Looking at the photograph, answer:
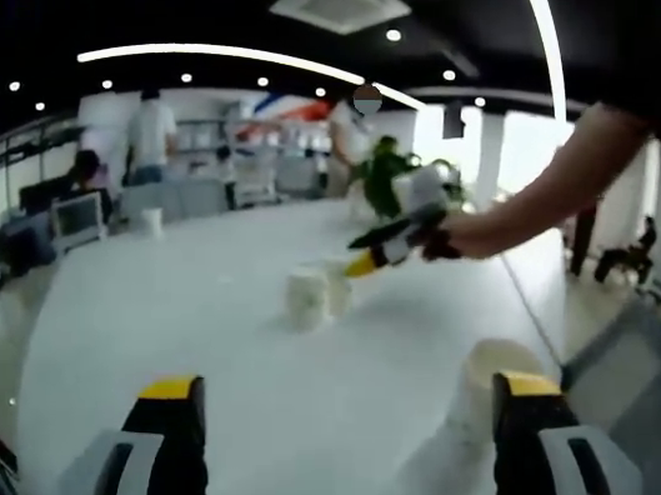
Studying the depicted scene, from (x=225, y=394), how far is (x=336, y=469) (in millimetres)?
145

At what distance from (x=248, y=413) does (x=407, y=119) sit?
22.755ft

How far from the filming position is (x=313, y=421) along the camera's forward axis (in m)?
0.222

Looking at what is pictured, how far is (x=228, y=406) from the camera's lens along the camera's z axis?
0.750 feet

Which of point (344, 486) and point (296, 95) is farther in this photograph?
point (296, 95)

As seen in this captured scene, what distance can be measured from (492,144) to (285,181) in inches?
177.25

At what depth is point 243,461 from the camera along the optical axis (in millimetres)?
169

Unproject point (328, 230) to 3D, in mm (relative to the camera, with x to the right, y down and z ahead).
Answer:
(-8, -55, 874)

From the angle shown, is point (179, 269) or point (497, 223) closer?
point (497, 223)

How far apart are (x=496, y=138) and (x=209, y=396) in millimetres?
6096

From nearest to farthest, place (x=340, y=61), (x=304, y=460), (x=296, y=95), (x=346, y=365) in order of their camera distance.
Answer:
(x=304, y=460) < (x=346, y=365) < (x=340, y=61) < (x=296, y=95)

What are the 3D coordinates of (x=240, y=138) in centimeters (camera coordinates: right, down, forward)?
(-182.5, -222.1, 486.4)

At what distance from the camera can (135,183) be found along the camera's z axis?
1789mm

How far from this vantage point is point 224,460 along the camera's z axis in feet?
0.547

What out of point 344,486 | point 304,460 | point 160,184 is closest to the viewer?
point 344,486

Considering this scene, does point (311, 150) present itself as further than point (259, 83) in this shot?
Yes

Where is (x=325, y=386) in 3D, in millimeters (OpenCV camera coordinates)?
(-7, 155, 270)

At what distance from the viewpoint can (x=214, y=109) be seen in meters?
4.344

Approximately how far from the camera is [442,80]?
13.538 ft

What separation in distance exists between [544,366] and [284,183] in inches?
113.82

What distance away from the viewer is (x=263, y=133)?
5.151 meters

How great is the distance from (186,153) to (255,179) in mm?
2501

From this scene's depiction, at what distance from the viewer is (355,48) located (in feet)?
11.067
